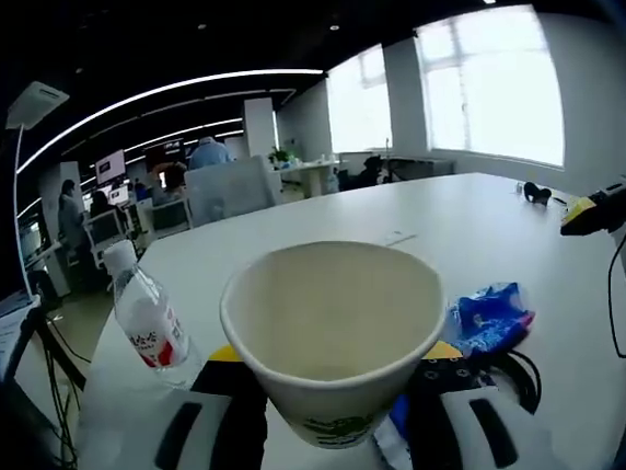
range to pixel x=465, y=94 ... 179.6 centimeters
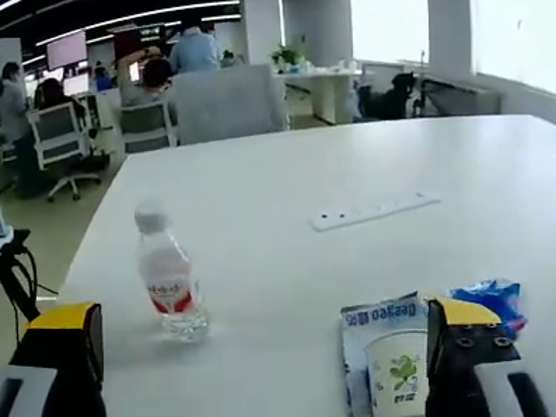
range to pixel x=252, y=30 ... 479.3 centimeters
